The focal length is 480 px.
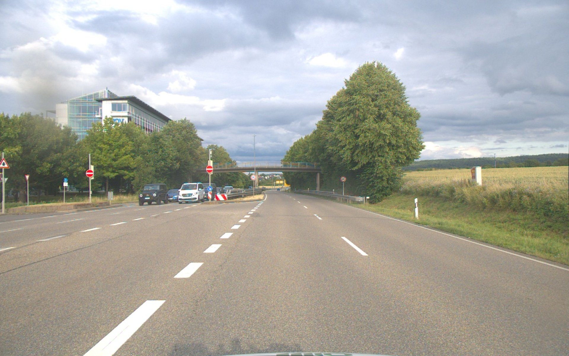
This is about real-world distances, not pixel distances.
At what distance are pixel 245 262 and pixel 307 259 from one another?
131cm

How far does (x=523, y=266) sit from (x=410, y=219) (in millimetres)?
13004

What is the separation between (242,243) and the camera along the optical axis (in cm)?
1292

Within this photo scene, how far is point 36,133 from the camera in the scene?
176 feet

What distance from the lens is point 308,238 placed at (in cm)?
1430

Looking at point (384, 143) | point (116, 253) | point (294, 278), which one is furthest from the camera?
point (384, 143)

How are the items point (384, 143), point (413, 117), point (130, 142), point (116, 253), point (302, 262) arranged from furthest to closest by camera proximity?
point (130, 142)
point (413, 117)
point (384, 143)
point (116, 253)
point (302, 262)

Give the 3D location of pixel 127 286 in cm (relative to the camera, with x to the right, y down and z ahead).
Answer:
(-250, 164, 741)

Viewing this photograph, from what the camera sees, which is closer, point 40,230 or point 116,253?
point 116,253

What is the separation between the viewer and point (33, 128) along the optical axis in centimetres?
5491

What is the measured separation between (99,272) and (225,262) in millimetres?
2446

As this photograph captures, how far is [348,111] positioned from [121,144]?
142 feet

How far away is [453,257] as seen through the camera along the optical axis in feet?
34.9

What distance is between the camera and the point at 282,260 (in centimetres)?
993

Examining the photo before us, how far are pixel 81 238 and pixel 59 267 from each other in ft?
17.4

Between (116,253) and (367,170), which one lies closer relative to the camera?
(116,253)

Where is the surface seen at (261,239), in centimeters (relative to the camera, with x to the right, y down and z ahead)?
(-78, 176, 1366)

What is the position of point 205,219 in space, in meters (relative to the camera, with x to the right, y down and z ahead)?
(-3.82, 1.95, 21.89)

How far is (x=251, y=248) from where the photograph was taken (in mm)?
11847

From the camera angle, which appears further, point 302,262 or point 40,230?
point 40,230

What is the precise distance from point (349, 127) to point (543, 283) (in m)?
38.7

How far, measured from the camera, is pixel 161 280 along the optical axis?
782 cm

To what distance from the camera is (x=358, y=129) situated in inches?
1761
